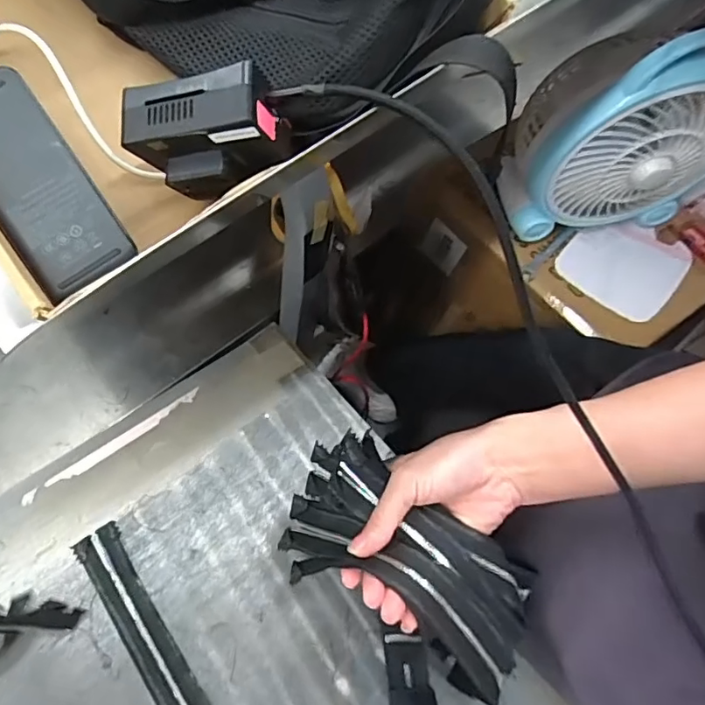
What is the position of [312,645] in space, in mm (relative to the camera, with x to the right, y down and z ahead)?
(-38, 230, 468)

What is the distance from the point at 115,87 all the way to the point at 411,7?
189mm

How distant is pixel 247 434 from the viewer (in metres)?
0.523

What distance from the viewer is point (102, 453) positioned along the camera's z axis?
464mm

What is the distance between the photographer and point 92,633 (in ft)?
1.345

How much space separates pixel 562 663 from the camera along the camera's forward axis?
1.455ft

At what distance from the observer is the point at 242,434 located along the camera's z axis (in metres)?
0.521

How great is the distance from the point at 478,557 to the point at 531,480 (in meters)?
0.060

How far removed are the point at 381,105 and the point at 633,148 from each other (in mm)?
435

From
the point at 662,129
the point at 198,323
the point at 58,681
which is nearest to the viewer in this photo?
the point at 58,681

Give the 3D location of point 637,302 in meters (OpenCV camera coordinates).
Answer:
(0.321, -0.065, 0.716)

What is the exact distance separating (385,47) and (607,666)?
42.5cm

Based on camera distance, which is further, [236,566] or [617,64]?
[617,64]

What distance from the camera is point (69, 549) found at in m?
0.424

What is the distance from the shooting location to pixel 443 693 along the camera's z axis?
18.78 inches

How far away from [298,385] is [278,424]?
4.7 centimetres

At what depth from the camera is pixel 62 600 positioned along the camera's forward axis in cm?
40.6

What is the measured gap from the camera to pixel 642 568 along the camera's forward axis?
442mm

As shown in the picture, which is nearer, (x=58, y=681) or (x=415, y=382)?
(x=58, y=681)

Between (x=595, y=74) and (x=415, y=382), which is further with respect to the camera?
(x=415, y=382)

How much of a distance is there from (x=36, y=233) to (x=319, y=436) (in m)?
0.345

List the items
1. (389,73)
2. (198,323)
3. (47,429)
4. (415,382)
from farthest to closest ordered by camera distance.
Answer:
(415,382) > (198,323) > (47,429) > (389,73)

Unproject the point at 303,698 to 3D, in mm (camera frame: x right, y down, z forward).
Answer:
(-44, 260, 450)
